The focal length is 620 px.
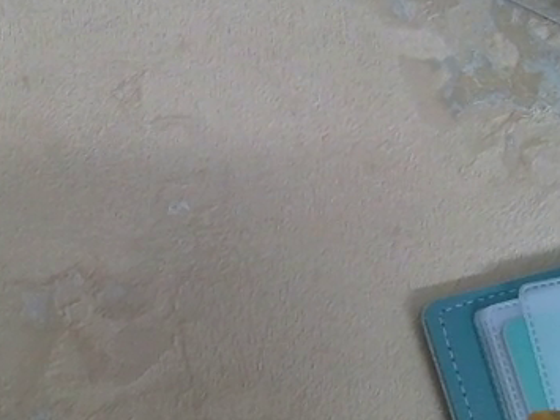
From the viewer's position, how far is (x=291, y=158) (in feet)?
0.559

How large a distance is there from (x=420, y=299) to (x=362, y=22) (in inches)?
3.18

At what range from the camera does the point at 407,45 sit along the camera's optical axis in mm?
185

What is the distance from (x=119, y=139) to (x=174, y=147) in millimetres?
15

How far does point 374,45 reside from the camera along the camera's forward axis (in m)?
0.183

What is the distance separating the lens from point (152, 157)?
0.163m

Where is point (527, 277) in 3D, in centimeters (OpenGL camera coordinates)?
(6.5, -1.8, -17.3)

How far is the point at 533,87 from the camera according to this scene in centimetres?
19.0

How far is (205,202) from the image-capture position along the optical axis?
6.41 inches

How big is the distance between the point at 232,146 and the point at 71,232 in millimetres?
49

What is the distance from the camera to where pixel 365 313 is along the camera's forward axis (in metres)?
0.165

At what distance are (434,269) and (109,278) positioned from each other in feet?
0.283

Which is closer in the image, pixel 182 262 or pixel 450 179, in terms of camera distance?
pixel 182 262

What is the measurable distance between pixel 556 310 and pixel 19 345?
0.440 ft

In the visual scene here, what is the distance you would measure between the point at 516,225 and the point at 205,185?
0.087 metres

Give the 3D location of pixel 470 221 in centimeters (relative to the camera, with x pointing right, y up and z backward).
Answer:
(5.2, -0.3, -17.6)

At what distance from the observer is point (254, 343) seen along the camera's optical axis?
0.157 meters

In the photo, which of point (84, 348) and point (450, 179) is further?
point (450, 179)

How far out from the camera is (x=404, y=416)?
160 mm

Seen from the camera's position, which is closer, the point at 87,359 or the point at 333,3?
the point at 87,359

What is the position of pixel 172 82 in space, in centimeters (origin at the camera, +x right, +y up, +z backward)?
(-3.0, 3.5, -16.9)
